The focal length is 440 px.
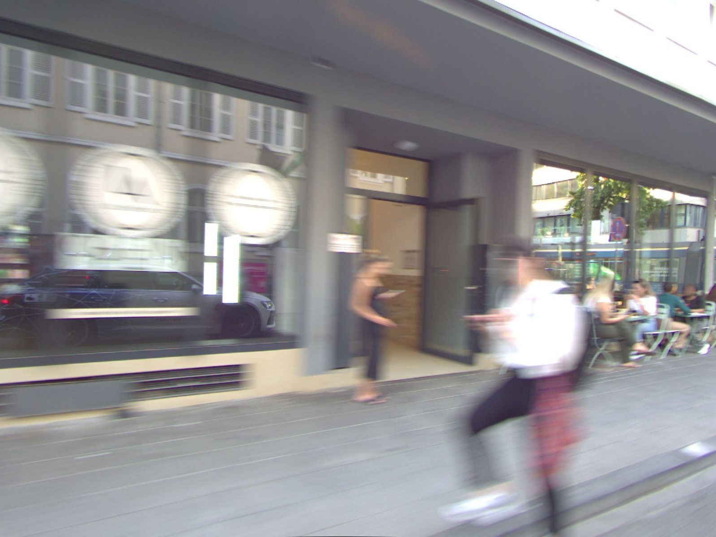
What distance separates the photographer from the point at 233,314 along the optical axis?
711 centimetres

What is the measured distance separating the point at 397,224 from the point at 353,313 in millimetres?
3994

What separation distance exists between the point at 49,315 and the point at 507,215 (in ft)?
19.0

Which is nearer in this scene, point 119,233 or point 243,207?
point 119,233

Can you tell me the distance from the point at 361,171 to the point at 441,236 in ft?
7.01

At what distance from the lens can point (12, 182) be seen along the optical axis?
3.47 metres

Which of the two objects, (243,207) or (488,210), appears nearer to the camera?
(243,207)

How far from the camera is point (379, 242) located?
8.55 m

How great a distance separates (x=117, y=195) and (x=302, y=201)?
1.79 meters

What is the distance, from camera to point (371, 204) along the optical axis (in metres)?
8.83

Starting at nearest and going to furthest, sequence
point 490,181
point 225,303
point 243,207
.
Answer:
point 243,207 < point 490,181 < point 225,303

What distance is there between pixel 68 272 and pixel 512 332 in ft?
11.7

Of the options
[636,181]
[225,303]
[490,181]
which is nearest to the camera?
[490,181]

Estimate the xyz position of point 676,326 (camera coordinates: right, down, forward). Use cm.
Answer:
(554, 97, 784)

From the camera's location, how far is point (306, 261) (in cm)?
480

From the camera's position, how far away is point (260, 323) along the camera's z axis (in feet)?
15.3

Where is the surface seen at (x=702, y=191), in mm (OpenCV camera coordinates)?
(7243, -1556, 9531)

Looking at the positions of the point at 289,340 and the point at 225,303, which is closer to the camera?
the point at 289,340

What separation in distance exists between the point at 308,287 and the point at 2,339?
271cm

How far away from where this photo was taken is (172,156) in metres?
9.88

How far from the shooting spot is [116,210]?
12.7 feet

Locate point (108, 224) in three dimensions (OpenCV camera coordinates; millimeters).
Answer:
(-2207, -377, 3833)

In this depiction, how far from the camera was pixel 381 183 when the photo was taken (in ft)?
28.2
